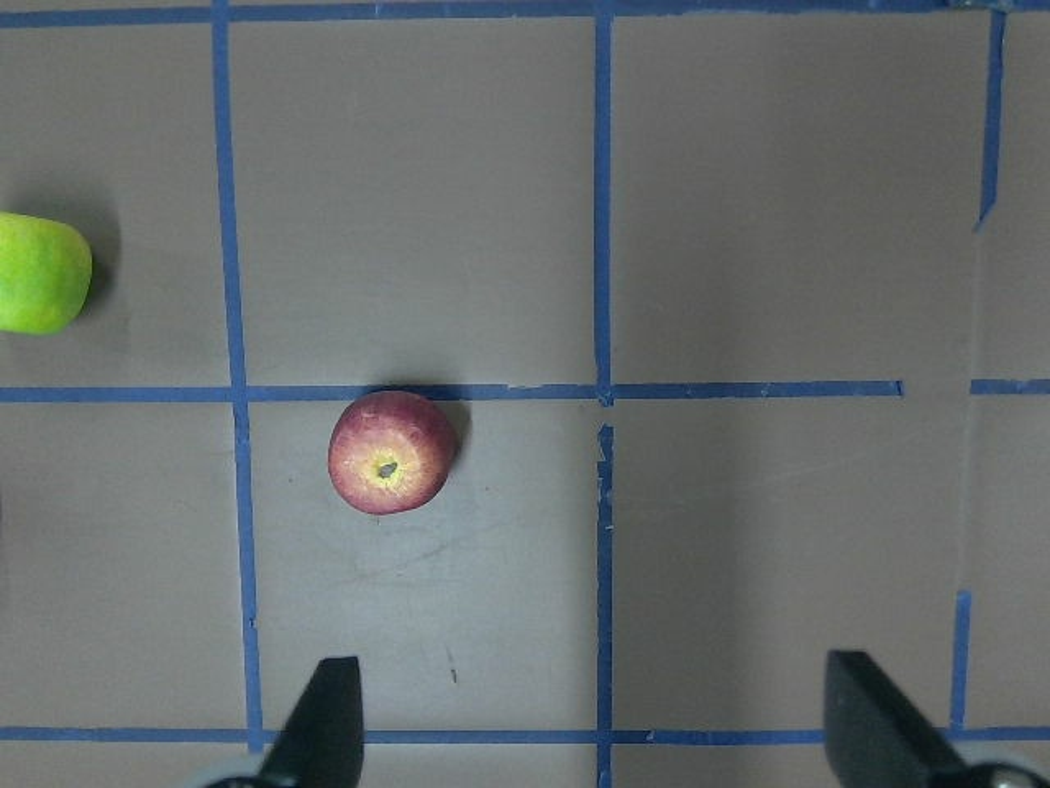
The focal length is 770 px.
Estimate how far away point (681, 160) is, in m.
0.471
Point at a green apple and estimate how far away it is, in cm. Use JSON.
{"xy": [35, 274], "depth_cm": 44.0}
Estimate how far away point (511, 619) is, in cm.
52.0
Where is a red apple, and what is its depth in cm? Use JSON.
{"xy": [389, 455], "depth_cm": 44.5}
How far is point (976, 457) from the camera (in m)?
0.499
